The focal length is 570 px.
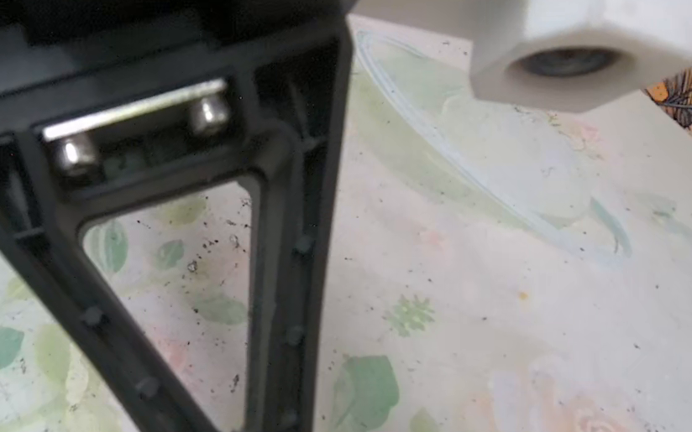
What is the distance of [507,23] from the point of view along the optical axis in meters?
0.120

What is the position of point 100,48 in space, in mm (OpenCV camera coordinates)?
(-35, -22, 76)

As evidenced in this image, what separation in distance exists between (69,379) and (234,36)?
0.196m

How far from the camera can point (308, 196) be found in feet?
0.308

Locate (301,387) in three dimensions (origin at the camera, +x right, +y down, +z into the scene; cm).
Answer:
(-0.8, 2.8, 9.6)

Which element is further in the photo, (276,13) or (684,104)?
(684,104)

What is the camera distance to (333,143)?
93mm

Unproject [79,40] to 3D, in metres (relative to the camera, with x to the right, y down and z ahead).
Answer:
(-0.038, -0.023, 0.075)

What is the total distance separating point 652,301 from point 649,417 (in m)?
0.095

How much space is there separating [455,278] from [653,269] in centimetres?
16.4

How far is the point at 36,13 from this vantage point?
6.7 centimetres

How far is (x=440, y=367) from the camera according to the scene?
31.1 centimetres

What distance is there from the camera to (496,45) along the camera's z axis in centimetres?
12.3

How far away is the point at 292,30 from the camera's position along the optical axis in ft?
0.283

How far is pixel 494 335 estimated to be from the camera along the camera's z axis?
0.344 metres

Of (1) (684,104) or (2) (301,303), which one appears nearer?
(2) (301,303)

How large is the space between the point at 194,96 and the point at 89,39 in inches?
0.66

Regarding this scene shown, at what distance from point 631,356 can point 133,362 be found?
0.354 m

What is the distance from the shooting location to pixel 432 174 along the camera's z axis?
0.432 metres

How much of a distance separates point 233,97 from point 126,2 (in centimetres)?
1.9
